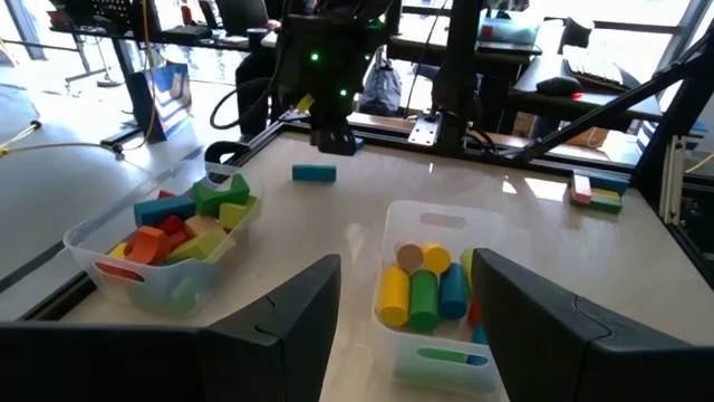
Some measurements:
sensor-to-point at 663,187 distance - 2 ft.
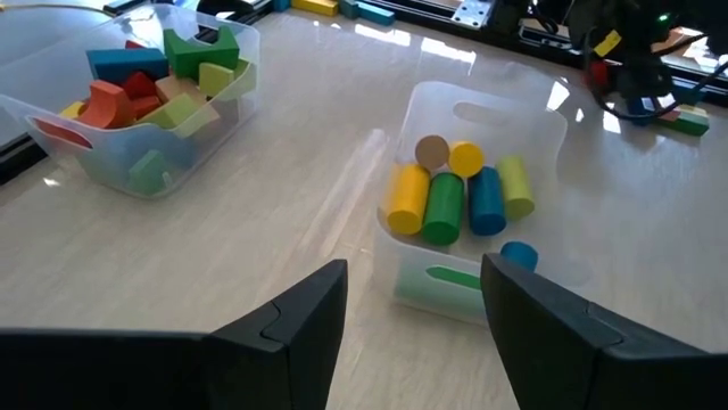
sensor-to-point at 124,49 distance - 1 ft.
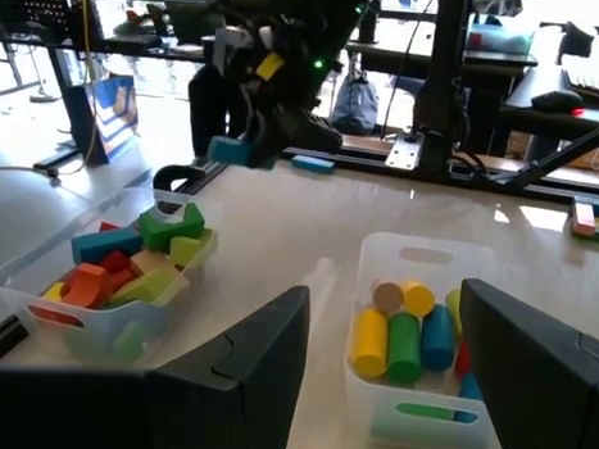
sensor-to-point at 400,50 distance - 3 ft.
